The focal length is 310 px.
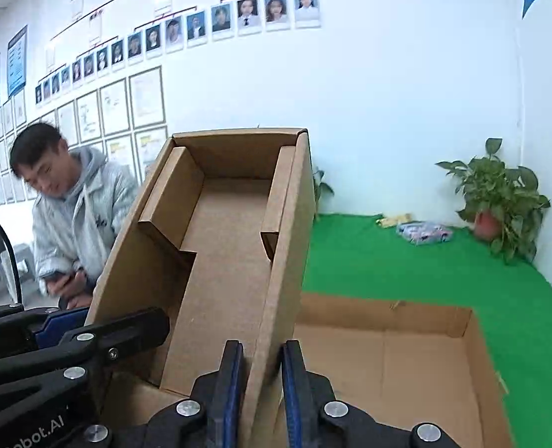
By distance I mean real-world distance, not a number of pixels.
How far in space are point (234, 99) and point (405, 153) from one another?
2.672 feet

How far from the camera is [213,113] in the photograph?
142.6 centimetres

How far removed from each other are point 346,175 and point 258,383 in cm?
128.7

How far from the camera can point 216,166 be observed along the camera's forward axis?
21.4cm

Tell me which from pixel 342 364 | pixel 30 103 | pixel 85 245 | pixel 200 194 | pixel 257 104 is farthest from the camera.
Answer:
pixel 30 103

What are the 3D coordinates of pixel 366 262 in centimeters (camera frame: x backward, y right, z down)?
(-99.5, 30.5, 12.5)

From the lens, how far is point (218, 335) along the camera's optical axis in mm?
156

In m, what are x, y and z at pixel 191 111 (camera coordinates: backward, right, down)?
(-1.459, -0.422, -0.588)

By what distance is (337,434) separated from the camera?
0.067 metres

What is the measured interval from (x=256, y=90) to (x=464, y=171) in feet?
3.236

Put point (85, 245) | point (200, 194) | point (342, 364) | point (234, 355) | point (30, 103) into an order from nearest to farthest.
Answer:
point (234, 355) < point (200, 194) < point (342, 364) < point (85, 245) < point (30, 103)

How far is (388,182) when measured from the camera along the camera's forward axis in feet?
4.177

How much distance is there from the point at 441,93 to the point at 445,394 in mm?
1154

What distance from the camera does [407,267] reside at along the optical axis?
3.114 feet

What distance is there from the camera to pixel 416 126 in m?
1.164

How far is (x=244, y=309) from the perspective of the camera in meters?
0.162

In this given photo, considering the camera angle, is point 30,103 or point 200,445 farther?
point 30,103

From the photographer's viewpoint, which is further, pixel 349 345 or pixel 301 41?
pixel 301 41

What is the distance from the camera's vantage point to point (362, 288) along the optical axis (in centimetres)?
83.6

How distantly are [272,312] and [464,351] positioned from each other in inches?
24.95

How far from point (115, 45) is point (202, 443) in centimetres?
221.8

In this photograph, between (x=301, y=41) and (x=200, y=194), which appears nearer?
(x=200, y=194)

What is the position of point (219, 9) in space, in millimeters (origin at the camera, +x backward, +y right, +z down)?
(-1308, -278, -1153)
